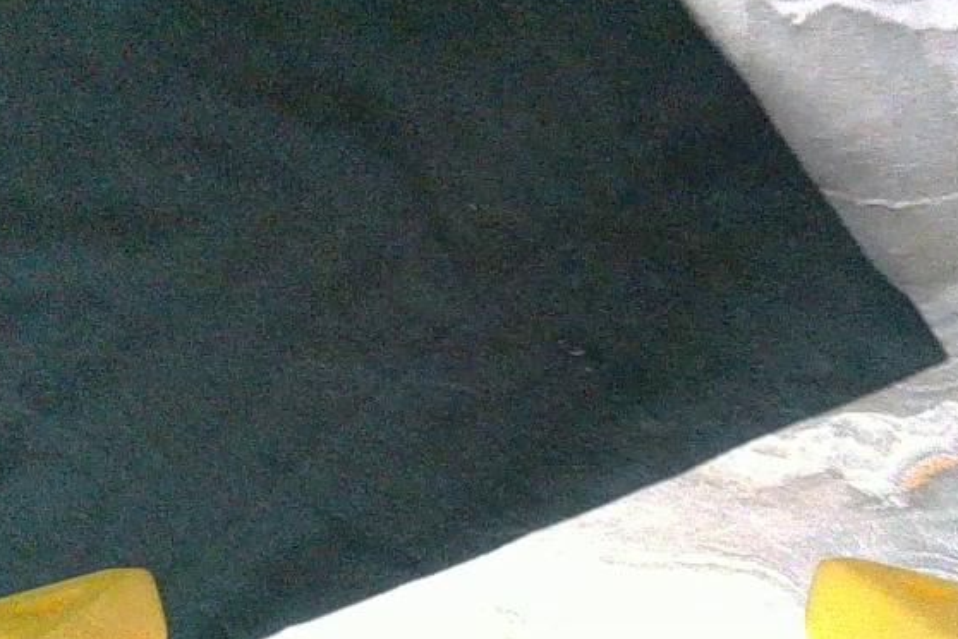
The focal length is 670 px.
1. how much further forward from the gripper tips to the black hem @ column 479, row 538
6.4cm
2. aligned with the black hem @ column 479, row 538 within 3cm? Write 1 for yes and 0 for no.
0
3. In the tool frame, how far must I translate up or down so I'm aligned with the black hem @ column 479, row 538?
4.7cm down
